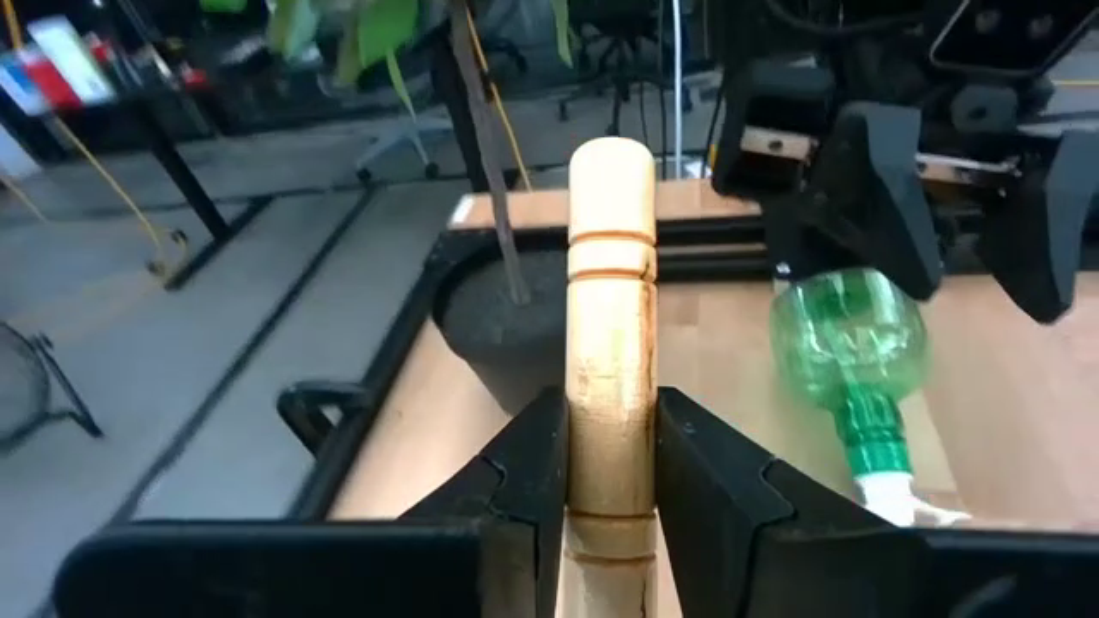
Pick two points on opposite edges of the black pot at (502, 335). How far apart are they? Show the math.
Real span ≈ 10.9 cm
Opposite edges: (499, 253), (499, 402)
Apparent span = 402 - 253 = 149 px
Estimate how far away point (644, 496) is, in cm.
9.3
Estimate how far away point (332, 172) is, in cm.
286.5
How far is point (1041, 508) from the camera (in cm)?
29.3
